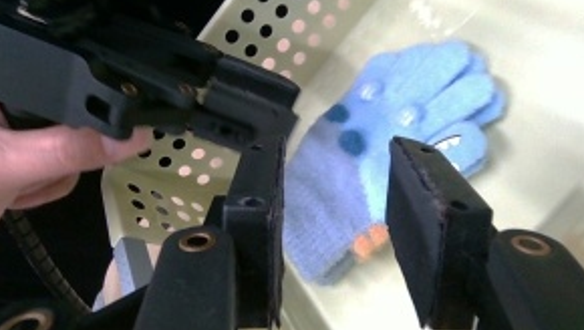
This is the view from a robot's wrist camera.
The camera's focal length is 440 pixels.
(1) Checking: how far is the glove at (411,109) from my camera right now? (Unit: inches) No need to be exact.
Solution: 8 inches.
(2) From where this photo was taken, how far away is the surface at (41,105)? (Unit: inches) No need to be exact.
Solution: 6 inches.
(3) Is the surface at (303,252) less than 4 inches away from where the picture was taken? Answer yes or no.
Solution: No.
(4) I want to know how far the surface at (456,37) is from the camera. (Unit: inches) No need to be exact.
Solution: 9 inches.
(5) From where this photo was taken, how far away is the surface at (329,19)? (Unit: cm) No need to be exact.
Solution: 28 centimetres.
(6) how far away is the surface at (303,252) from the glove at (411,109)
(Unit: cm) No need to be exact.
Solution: 9 centimetres.
